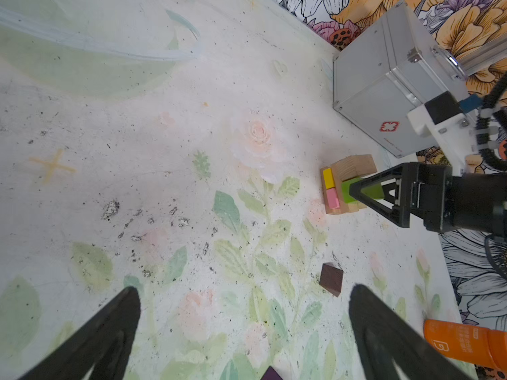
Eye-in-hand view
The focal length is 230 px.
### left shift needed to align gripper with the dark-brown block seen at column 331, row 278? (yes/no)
no

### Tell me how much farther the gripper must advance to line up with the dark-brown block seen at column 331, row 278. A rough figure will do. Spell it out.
sixteen centimetres

